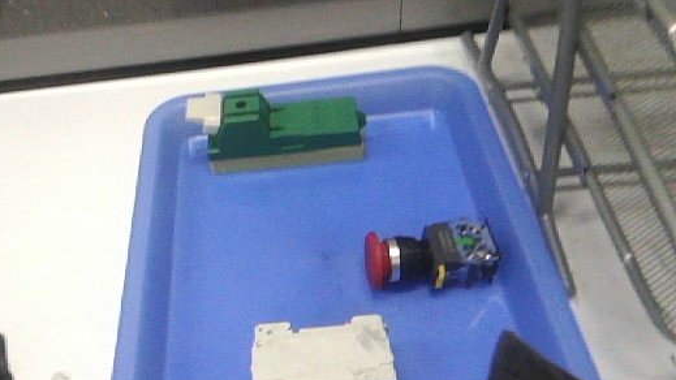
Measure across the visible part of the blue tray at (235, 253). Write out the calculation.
Physical size ≈ 25.6 cm
Edges: (123, 300), (554, 268)
Apparent size = √((554 - 123)² + (300 - 268)²) = 432 px
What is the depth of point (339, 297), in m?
0.41
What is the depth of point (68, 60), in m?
0.58
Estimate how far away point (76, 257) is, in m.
0.46
